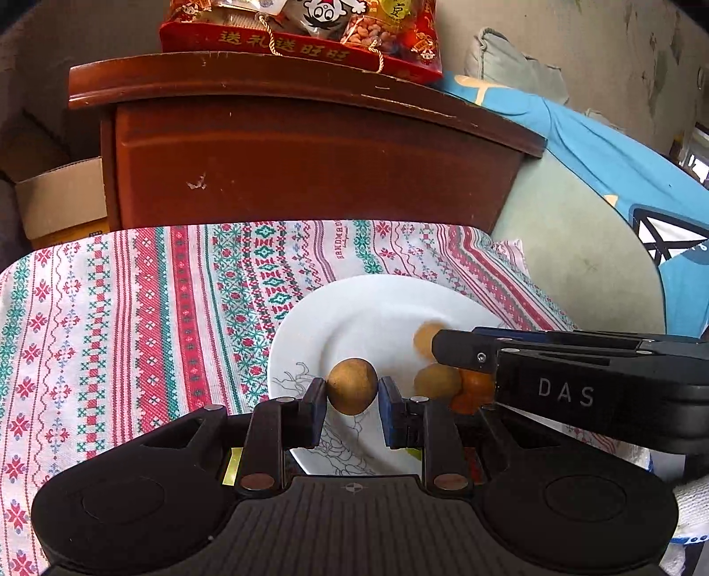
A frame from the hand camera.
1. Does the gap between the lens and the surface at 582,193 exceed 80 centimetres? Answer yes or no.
No
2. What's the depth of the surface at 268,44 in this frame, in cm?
31.4 centimetres
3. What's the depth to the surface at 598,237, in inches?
12.3 inches
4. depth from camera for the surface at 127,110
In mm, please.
150 millimetres
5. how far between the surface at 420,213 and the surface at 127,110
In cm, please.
29.5 centimetres
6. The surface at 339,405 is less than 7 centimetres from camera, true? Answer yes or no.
No
